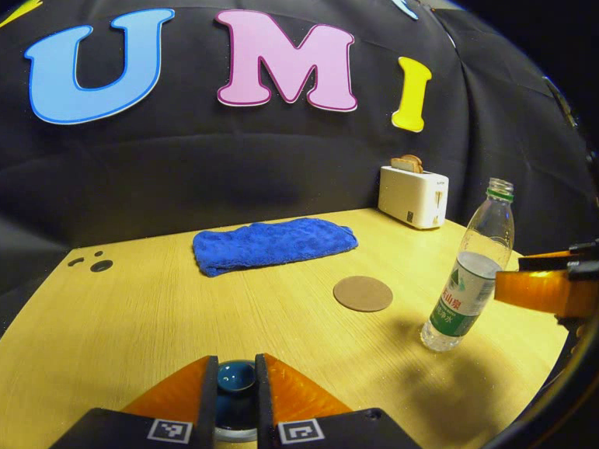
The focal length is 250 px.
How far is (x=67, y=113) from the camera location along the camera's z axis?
0.272 m

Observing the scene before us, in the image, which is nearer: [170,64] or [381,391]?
[381,391]

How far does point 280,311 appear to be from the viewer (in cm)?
32.1

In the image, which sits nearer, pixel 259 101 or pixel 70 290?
pixel 70 290

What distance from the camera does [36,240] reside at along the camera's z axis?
344 mm

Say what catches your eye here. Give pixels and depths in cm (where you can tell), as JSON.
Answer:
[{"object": "round brown coaster", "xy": [363, 294], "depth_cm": 36.6}, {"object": "dark teal teacup lid", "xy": [235, 377], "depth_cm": 10.5}, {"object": "white toaster", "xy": [413, 193], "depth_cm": 62.0}, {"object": "folded blue towel", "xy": [273, 242], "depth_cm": 50.6}, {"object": "bottle", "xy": [468, 280]}, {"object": "wooden table", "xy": [137, 318], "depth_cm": 26.6}]

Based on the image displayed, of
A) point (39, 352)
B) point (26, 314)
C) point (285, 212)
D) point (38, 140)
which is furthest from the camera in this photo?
point (285, 212)

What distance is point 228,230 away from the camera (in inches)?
23.34

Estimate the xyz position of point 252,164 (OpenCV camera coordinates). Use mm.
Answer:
(-103, -161, 555)

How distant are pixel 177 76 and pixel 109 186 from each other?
1.025ft

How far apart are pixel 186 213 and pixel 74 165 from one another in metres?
0.299

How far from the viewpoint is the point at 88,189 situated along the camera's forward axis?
15.15 inches

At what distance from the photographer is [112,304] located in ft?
0.929

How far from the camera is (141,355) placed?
0.671ft

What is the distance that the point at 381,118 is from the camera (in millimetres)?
648

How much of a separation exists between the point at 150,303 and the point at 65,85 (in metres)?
0.517

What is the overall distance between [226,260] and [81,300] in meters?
0.281

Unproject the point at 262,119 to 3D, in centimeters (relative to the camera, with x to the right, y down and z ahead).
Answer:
(-6.7, -27.2, 51.2)
